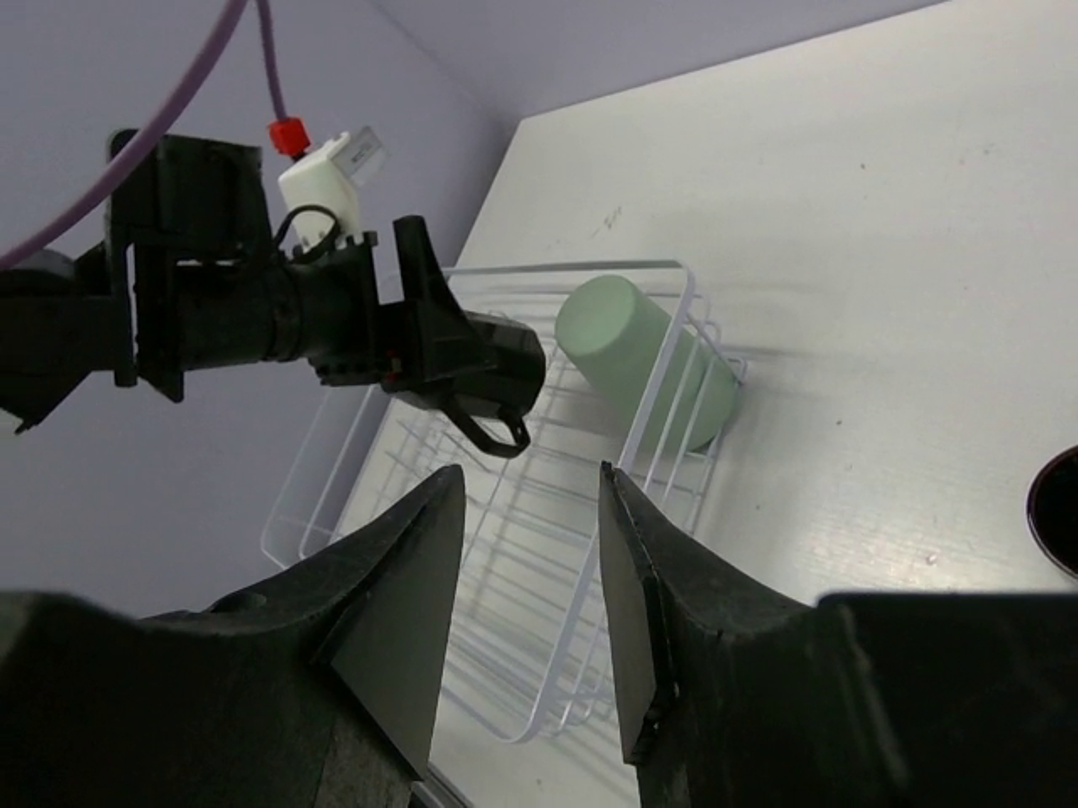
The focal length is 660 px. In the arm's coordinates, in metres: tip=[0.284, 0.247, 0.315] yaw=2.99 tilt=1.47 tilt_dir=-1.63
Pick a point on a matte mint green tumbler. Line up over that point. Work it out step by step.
Matte mint green tumbler: pixel (612, 327)
Where the gripper would land: (932, 669)
Gap right in the image ≈ -0.090 m
Gap up in the image ≈ 0.188 m
Image right, in the arm's axes = (cos(yaw), sin(yaw)) = (cos(2.99), sin(2.99)) = (-0.989, 0.151)
Image up, in the arm's axes = (-sin(yaw), cos(yaw)) = (-0.151, -0.989)
Move = gap right × image right + gap up × image up = -0.090 × (-0.989, 0.151) + 0.188 × (-0.151, -0.989) = (0.061, -0.200) m
New position = tip + move = (0.284, 0.247) + (0.061, -0.200) = (0.345, 0.047) m
Distance to move = √(0.061² + (-0.200)²) = 0.209 m
Lined up before the move (within 0.02 m)? 0.209 ≥ 0.02, so no
